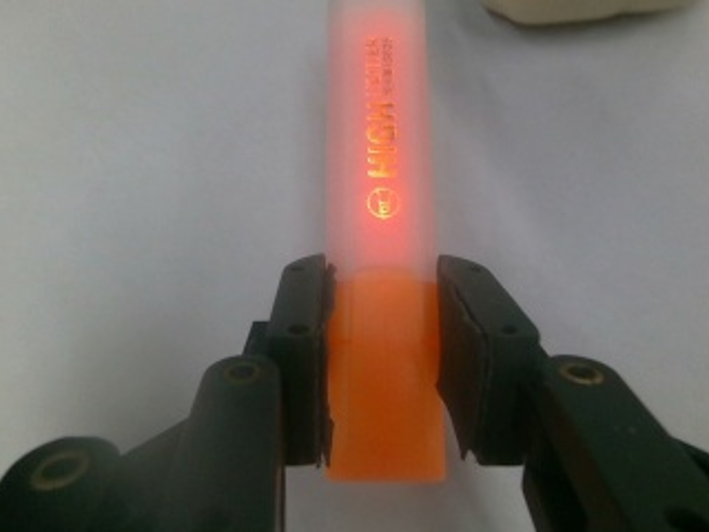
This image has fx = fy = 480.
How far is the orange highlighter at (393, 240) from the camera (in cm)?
8.8
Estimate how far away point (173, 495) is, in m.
0.05
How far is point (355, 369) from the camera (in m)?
0.08
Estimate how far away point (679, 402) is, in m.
0.12
